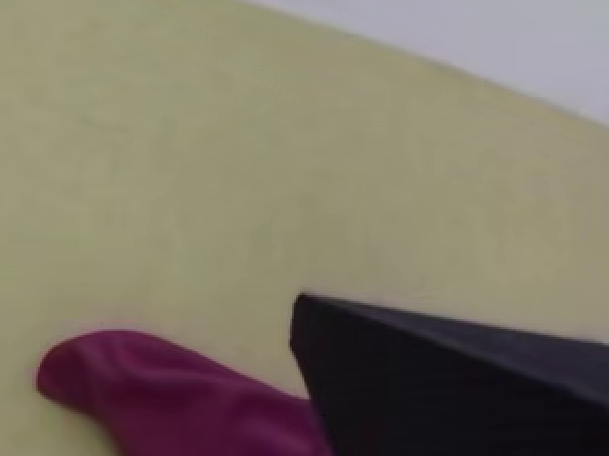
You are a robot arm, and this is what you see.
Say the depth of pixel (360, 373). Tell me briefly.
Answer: Close to 9.7 centimeters.
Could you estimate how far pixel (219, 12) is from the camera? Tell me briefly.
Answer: 45.1 centimeters or so.
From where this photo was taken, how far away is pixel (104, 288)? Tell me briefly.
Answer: 30.8 centimeters from the camera.
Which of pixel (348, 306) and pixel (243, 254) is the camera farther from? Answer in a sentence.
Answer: My answer is pixel (243, 254).
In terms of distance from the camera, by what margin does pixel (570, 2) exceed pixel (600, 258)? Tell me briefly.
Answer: 10.8 centimeters farther.
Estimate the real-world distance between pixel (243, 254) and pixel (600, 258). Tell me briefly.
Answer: Around 32.1 centimeters, point to point.
